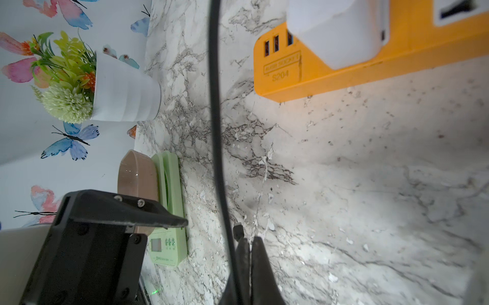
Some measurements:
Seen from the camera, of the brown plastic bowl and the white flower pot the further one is the white flower pot.
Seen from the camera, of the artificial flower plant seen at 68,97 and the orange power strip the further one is the artificial flower plant.
